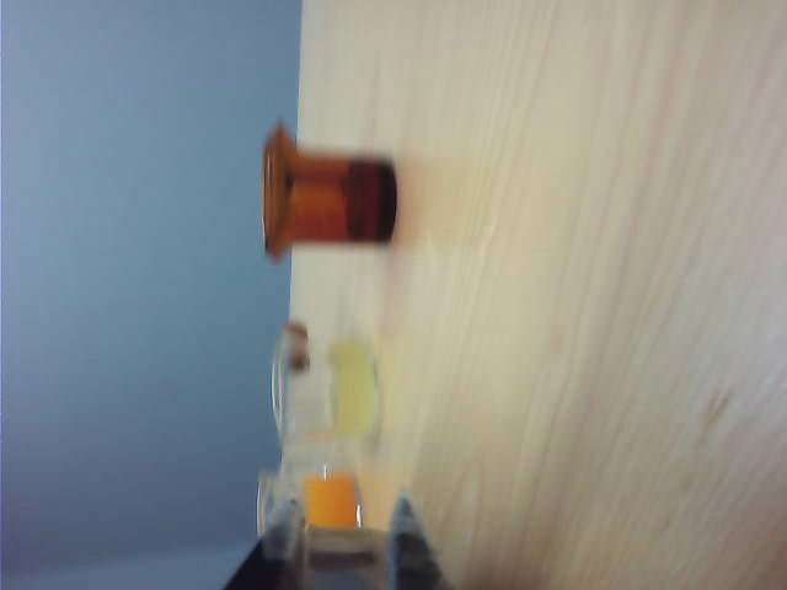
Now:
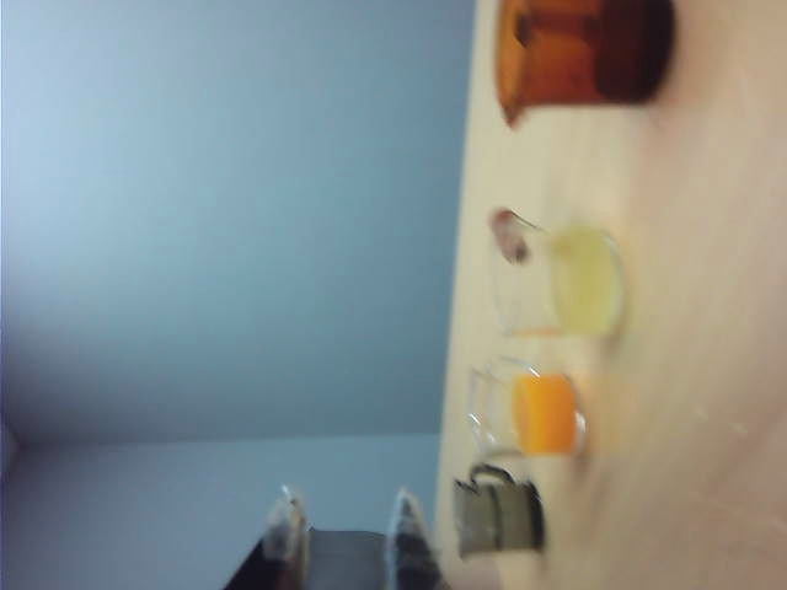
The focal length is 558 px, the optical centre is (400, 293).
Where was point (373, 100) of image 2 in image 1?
[219, 200]
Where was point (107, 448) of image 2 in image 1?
out of view
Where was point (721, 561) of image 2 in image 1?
out of view
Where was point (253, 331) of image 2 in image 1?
[75, 439]
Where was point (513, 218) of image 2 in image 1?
[303, 329]
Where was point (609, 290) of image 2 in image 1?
[370, 397]
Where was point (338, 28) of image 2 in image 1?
[184, 132]
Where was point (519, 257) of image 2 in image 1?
[299, 367]
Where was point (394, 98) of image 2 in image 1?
[241, 200]
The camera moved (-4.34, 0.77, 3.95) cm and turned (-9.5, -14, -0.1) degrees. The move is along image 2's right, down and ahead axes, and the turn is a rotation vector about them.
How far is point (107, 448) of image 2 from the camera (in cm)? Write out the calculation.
In image 1: out of view, so can't triangulate
Depth by eye ≈ 270.0 cm
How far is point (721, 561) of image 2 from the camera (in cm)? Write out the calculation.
In image 1: out of view, so can't triangulate
Depth by eye ≈ 20.5 cm
